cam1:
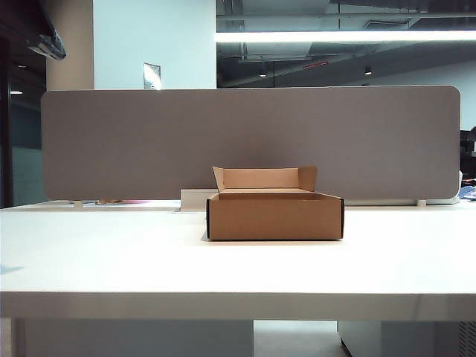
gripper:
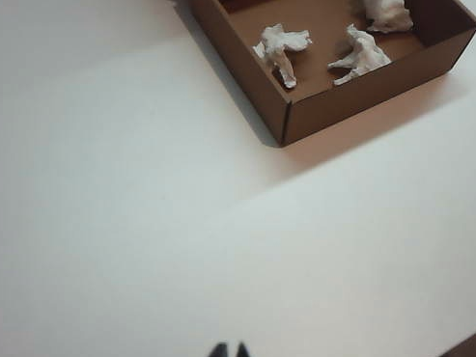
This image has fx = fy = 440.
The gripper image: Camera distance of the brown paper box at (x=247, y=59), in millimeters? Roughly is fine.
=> approx. 371 millimetres
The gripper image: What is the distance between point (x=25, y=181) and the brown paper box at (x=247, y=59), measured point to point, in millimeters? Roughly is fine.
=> approx. 206 millimetres
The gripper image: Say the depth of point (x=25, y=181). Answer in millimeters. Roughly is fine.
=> approx. 369 millimetres
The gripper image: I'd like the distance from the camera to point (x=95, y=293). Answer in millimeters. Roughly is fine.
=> approx. 328 millimetres
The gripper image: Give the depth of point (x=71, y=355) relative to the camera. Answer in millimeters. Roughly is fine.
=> approx. 309 millimetres
